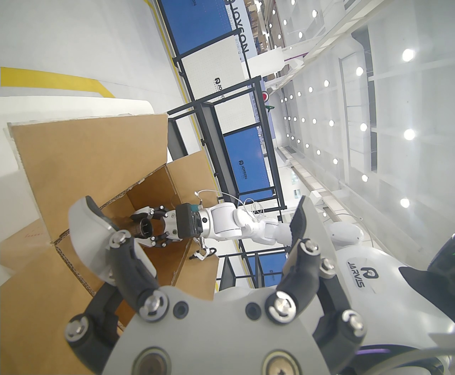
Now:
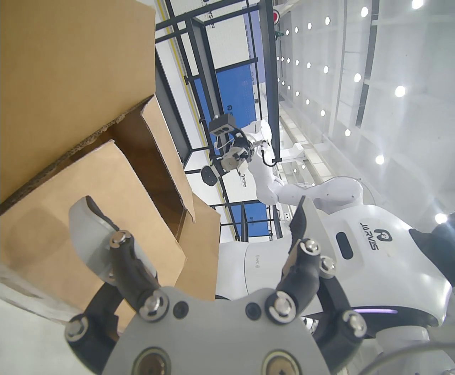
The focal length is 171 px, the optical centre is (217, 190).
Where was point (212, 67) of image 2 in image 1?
[220, 133]
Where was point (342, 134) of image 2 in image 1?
[360, 179]
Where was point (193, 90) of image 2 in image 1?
[209, 149]
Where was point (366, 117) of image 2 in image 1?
[381, 161]
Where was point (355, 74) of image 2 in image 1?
[360, 124]
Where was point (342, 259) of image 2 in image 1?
hidden
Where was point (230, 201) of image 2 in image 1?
[246, 251]
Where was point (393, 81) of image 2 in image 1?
[400, 126]
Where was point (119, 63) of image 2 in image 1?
[141, 149]
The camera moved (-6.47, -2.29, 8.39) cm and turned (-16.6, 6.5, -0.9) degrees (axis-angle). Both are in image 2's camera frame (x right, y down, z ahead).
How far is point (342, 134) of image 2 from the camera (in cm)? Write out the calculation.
Match in image 1: (360, 179)
Lens distortion: too large to triangulate
Estimated depth ≈ 450.6 cm
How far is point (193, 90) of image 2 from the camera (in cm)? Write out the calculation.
Match in image 1: (209, 149)
Lens distortion: small
With the camera's turn undone = (209, 149) rotated by (16.6, -6.5, 0.9) degrees = (188, 90)
Disparity in x = 188 - 193 = -5 px, too small to triangulate
Estimated depth ≈ 280.6 cm
